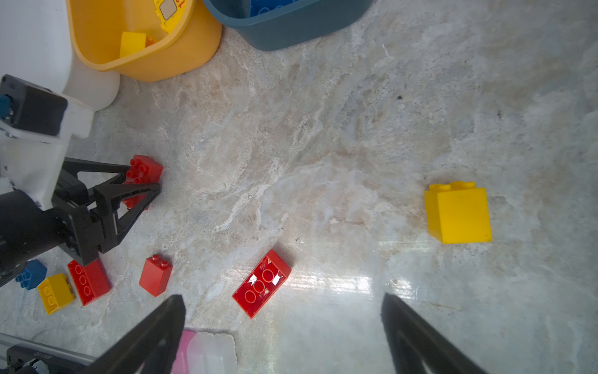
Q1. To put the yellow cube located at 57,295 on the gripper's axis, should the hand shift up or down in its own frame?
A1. down

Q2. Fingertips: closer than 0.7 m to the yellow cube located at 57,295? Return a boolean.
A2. true

